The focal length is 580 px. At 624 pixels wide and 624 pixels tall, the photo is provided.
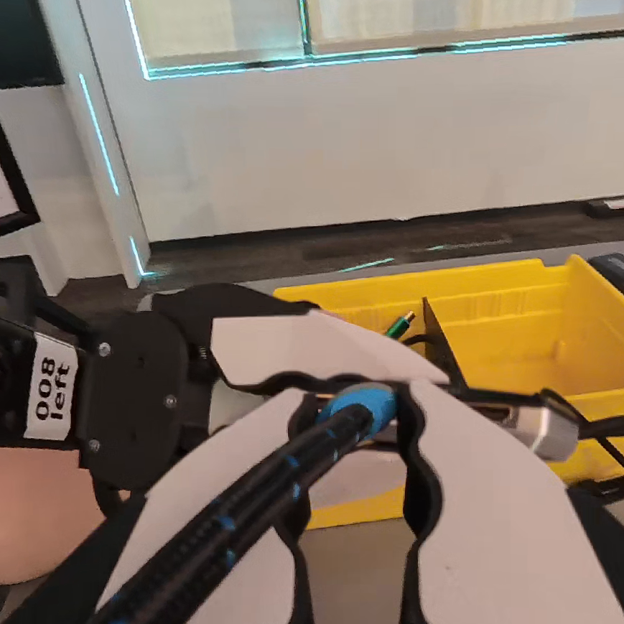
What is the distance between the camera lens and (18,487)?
386 millimetres

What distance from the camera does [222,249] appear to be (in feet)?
9.883

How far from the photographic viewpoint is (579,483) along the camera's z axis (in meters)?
0.390

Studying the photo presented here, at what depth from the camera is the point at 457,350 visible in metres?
0.554

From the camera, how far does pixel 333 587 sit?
0.353m

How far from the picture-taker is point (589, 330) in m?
0.490

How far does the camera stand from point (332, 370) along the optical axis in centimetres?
20.3

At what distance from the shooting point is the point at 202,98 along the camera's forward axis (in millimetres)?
2836
